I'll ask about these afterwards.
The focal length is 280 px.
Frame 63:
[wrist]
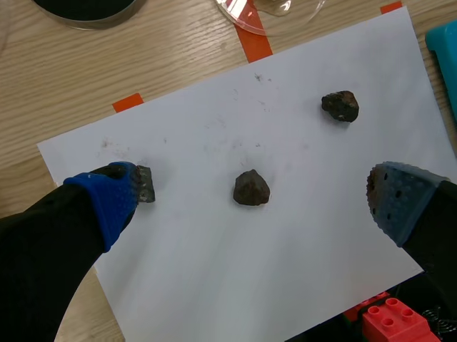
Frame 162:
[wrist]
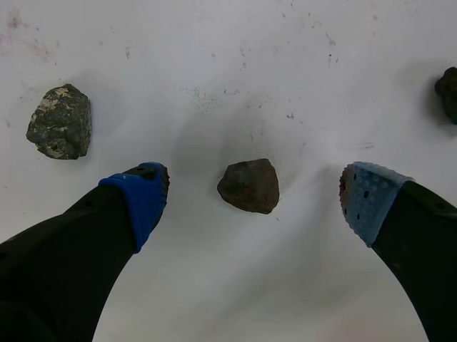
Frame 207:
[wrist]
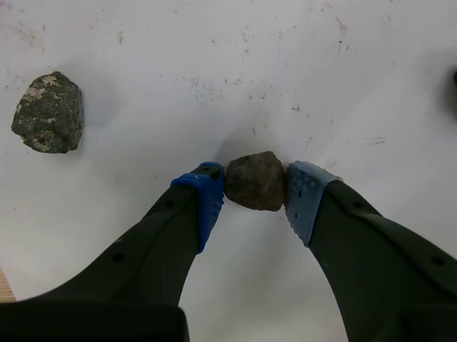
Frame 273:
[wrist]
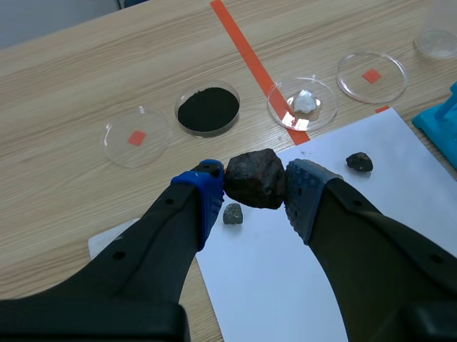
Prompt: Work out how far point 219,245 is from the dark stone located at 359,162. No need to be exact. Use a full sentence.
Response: Measured in 3D, the distance from point 219,245 to the dark stone located at 359,162 is 18 centimeters.

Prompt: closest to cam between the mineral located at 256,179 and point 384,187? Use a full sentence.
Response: Between the mineral located at 256,179 and point 384,187, the one that comes first in depth is the mineral located at 256,179.

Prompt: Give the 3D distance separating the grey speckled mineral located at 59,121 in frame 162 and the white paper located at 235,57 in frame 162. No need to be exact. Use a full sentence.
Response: The straight-line distance between the grey speckled mineral located at 59,121 in frame 162 and the white paper located at 235,57 in frame 162 is 7 centimeters.

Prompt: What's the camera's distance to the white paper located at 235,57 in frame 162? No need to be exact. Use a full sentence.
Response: The distance between the lens and the white paper located at 235,57 in frame 162 is 11 centimeters.

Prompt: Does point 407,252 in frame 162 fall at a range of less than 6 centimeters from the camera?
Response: Nope

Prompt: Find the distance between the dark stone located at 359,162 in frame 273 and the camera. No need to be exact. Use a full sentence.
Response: The dark stone located at 359,162 in frame 273 has a depth from the camera of 31 centimeters.

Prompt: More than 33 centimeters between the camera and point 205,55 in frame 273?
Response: Yep

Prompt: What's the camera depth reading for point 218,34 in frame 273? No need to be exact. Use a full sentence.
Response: Measured from the camera, point 218,34 in frame 273 is 45 centimeters away.

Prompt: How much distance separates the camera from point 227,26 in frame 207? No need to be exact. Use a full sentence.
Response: Relative to the camera, point 227,26 in frame 207 sits at a depth of 10 centimeters.

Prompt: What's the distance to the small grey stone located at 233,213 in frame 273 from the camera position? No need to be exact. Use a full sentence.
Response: The depth at the small grey stone located at 233,213 in frame 273 is 29 centimeters.

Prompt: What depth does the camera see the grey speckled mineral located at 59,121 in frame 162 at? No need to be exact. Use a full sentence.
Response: The grey speckled mineral located at 59,121 in frame 162 sits 10 centimeters from the camera.

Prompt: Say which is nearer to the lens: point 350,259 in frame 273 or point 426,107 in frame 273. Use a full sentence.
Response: In the comparison between point 350,259 in frame 273 and point 426,107 in frame 273, the closer to the camera is point 350,259 in frame 273.

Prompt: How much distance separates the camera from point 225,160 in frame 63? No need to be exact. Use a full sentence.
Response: Point 225,160 in frame 63 is at a depth of 21 centimeters.

